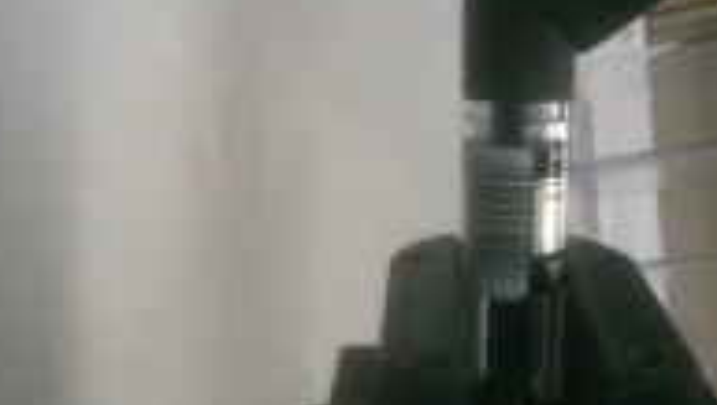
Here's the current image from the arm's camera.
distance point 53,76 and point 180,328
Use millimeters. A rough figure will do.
47 millimetres.
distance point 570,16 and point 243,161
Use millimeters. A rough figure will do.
114 millimetres.
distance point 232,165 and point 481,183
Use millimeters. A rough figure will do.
97 millimetres.
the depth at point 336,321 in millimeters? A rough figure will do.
187 millimetres.
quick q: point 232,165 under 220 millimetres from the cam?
Yes.
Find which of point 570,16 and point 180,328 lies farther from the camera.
Point 180,328.
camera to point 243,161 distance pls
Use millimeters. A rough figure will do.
166 millimetres.
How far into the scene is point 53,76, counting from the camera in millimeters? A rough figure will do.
132 millimetres.
